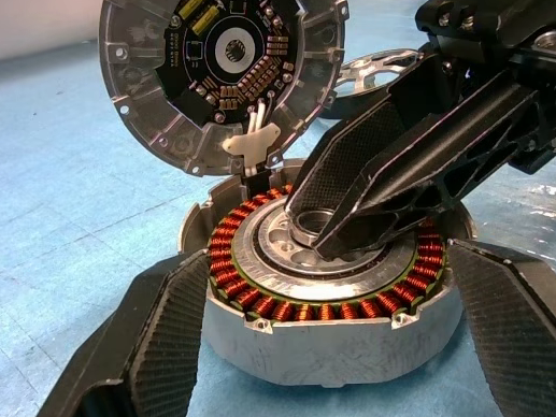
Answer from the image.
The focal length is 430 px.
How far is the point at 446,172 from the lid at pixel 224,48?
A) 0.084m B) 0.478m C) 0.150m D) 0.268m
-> A
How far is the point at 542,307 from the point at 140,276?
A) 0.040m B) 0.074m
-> B
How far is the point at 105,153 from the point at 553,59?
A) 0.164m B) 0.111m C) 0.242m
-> C
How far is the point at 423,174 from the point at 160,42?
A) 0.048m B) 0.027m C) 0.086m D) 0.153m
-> C
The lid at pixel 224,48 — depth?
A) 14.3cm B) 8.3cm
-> A
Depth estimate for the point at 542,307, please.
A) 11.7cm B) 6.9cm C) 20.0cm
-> B
